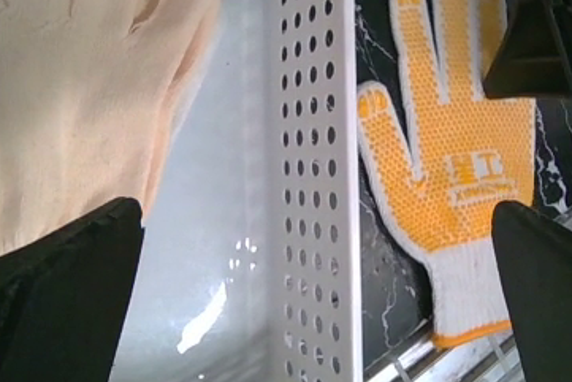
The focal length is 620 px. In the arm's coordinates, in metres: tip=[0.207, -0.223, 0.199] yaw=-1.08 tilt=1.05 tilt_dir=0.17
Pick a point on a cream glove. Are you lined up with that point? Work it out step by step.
Cream glove: pixel (19, 89)
Going straight down, the gripper lands at: (144, 202)
Gap right in the image: about -0.060 m
Gap up in the image: about 0.048 m
Image right, in the arm's axes = (cos(yaw), sin(yaw)) = (cos(-1.08), sin(-1.08)) = (0.471, -0.882)
Image up, in the arm's axes = (-sin(yaw), cos(yaw)) = (0.882, 0.471)
Move = gap right * image right + gap up * image up = -0.060 * (0.471, -0.882) + 0.048 * (0.882, 0.471) = (0.014, 0.076) m
New position = tip + move = (0.207, -0.223) + (0.014, 0.076) = (0.221, -0.147) m
Distance to move = sqrt(0.014^2 + 0.076^2) = 0.077 m
Lined up (within 0.02 m)? 0.077 >= 0.02, so no
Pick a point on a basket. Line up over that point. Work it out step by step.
Basket: pixel (238, 379)
Going straight down, the gripper lands at: (144, 202)
Gap right in the image: about 0.053 m
Gap up in the image: about -0.093 m
Image right, in the arm's axes = (cos(yaw), sin(yaw)) = (cos(-1.08), sin(-1.08)) = (0.471, -0.882)
Image up, in the arm's axes = (-sin(yaw), cos(yaw)) = (0.882, 0.471)
Move = gap right * image right + gap up * image up = 0.053 * (0.471, -0.882) + (-0.093) * (0.882, 0.471) = (-0.057, -0.091) m
New position = tip + move = (0.207, -0.223) + (-0.057, -0.091) = (0.150, -0.314) m
Distance to move = sqrt((-0.057)^2 + (-0.091)^2) = 0.107 m
Lined up already (within 0.02 m)? 0.107 >= 0.02, so no
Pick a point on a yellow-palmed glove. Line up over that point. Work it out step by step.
Yellow-palmed glove: pixel (466, 157)
Going straight down, the gripper lands at: (144, 202)
Gap right in the image: about 0.198 m
Gap up in the image: about 0.029 m
Image right, in the arm's axes = (cos(yaw), sin(yaw)) = (cos(-1.08), sin(-1.08)) = (0.471, -0.882)
Image up, in the arm's axes = (-sin(yaw), cos(yaw)) = (0.882, 0.471)
Move = gap right * image right + gap up * image up = 0.198 * (0.471, -0.882) + 0.029 * (0.882, 0.471) = (0.119, -0.161) m
New position = tip + move = (0.207, -0.223) + (0.119, -0.161) = (0.326, -0.384) m
Distance to move = sqrt(0.119^2 + (-0.161)^2) = 0.200 m
Lined up already (within 0.02 m)? 0.200 >= 0.02, so no
